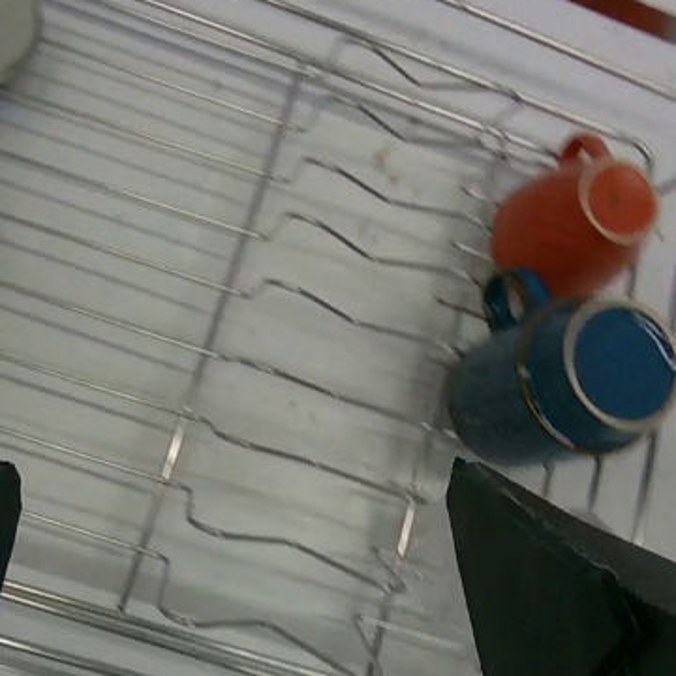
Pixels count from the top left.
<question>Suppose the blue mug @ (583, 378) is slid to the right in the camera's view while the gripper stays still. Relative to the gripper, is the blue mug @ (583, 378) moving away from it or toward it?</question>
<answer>away from it</answer>
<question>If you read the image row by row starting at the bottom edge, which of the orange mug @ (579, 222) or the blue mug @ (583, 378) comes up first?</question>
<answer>the blue mug</answer>
